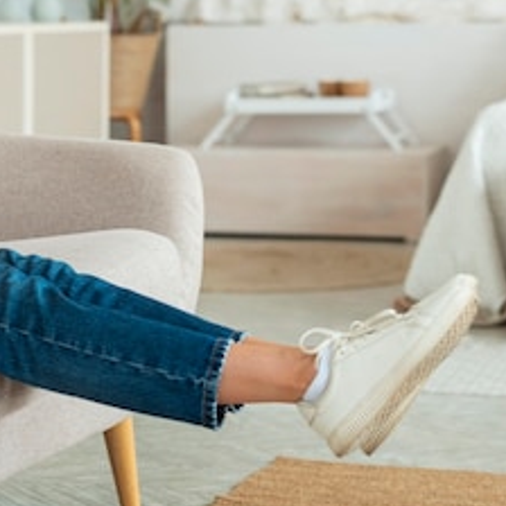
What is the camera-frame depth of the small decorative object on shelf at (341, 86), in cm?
677.3
